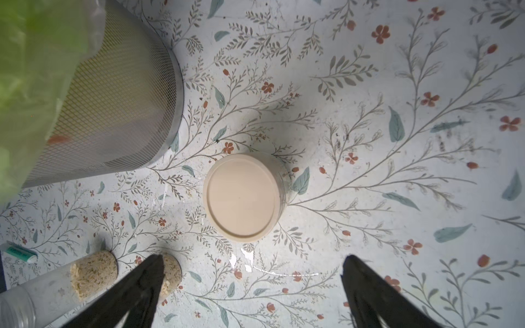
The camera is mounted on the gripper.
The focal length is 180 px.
Input: To get my fingers lined up with the beige disc lid at x=243, y=197, which way and how far do I move sideways (cm)?
Output: Left 1.2 cm.
Input: How far must I push the gripper forward so the fingertips line up with the beige disc lid at x=243, y=197?
a. 12.7 cm
b. 4.7 cm
c. 7.7 cm
Output: c
